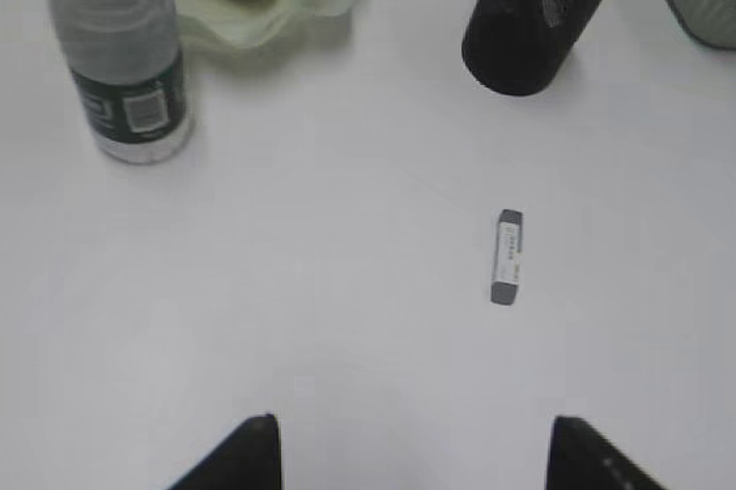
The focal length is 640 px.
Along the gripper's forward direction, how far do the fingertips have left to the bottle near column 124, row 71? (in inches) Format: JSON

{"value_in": 9.4}

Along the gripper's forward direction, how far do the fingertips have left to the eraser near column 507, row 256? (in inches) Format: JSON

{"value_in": 11.9}

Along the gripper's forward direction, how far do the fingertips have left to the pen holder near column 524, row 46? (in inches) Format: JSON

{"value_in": 14.9}

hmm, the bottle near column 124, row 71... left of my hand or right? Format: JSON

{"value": "left"}

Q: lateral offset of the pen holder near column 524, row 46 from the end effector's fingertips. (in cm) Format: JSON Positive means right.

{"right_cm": 8.2}

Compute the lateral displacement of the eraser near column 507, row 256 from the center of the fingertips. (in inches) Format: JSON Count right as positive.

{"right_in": 2.6}

